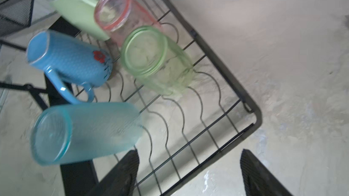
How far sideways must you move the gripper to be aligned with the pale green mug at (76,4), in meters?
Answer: I'd say 0.207 meters left.
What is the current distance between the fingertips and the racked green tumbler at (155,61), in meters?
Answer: Looks like 0.114 meters.
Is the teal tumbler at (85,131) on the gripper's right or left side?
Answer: Going by the photo, left.
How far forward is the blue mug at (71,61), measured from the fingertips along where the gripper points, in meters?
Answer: Roughly 0.159 meters ahead of the tips.
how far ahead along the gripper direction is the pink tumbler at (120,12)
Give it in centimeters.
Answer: I'd say 17.2 centimeters.
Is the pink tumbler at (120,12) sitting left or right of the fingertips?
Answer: Left, no doubt.
